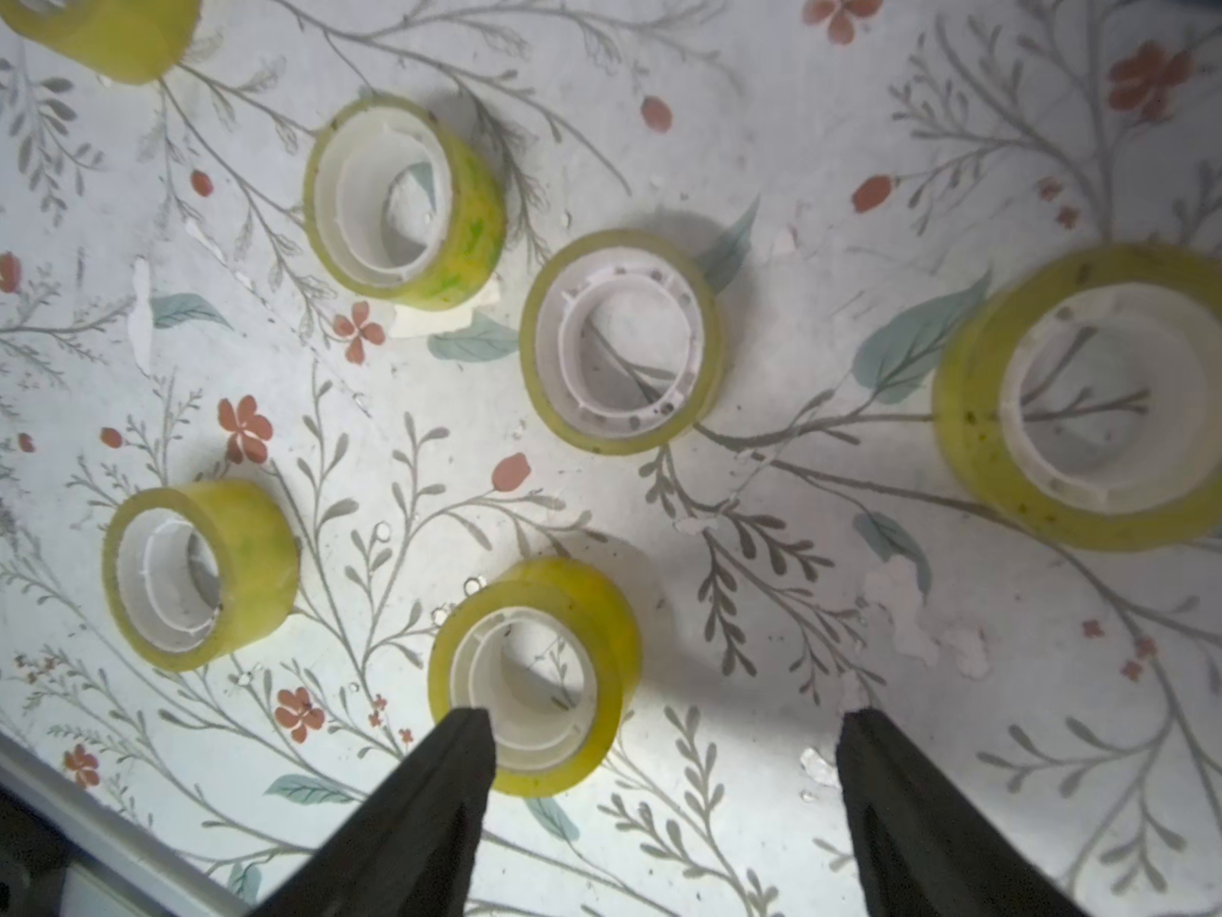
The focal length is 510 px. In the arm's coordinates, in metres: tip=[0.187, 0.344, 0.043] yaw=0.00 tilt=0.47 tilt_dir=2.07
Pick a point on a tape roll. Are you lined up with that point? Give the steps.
Tape roll: pixel (1191, 322)
Spot straight below the gripper: (694, 670)
Gap right in the picture ≈ 0.086 m
Gap up in the picture ≈ 0.071 m
Picture right, in the arm's axes = (cos(yaw), sin(yaw)) = (cos(0.00), sin(0.00)) = (1.000, 0.000)
Picture up, in the arm's axes = (-sin(yaw), cos(yaw)) = (0.000, 1.000)
Move = gap right * picture right + gap up * picture up = 0.086 * (1.000, 0.000) + 0.071 * (0.000, 1.000) = (0.086, 0.071) m
Target = tip + move = (0.187, 0.344) + (0.086, 0.071) = (0.273, 0.415) m
Length of the move = sqrt(0.086^2 + 0.071^2) = 0.112 m
Lined up (within 0.02 m)? 0.112 >= 0.02, so no
